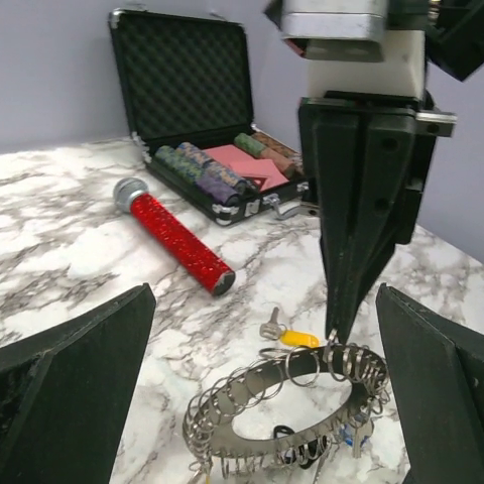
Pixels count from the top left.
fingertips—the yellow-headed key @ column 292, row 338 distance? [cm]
The fingertips are 33.4 cm from the yellow-headed key @ column 292, row 338.

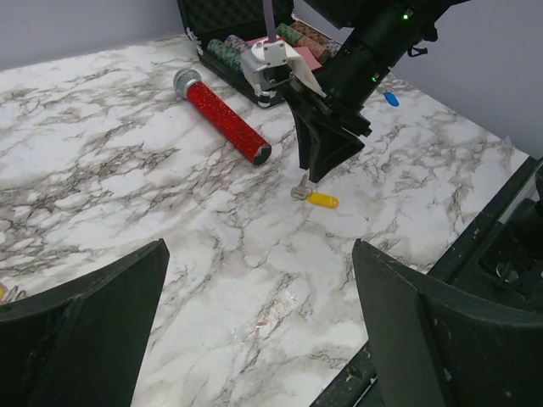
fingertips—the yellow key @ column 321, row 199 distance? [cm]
The fingertips are 35.0 cm from the yellow key @ column 321, row 199.

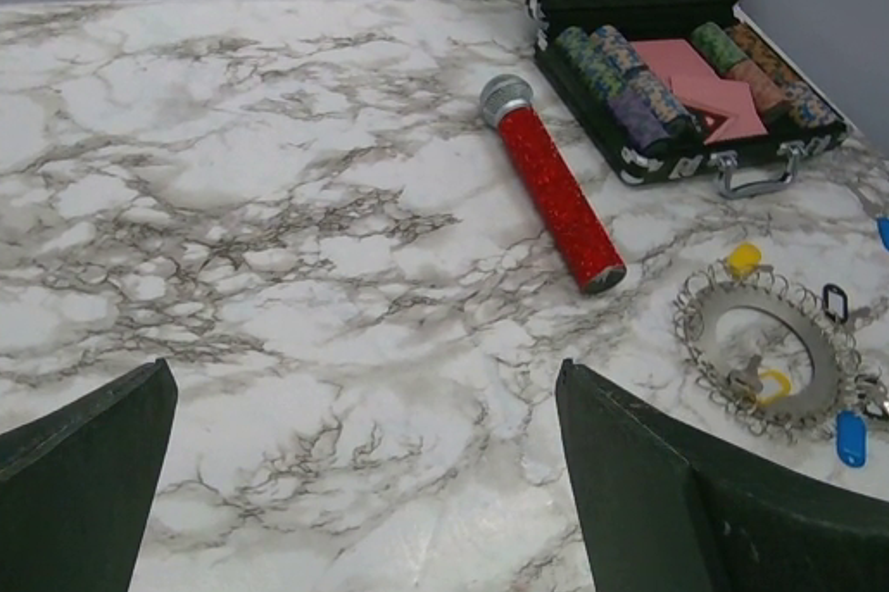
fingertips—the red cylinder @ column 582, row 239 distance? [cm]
The fingertips are 43.3 cm from the red cylinder @ column 582, row 239.

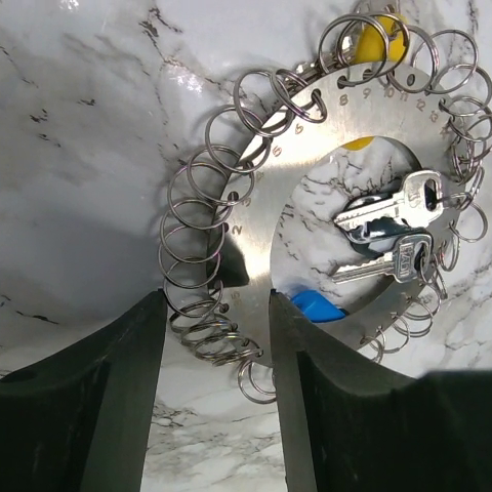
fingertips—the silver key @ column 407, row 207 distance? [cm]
The fingertips are 9.6 cm from the silver key @ column 407, row 207.

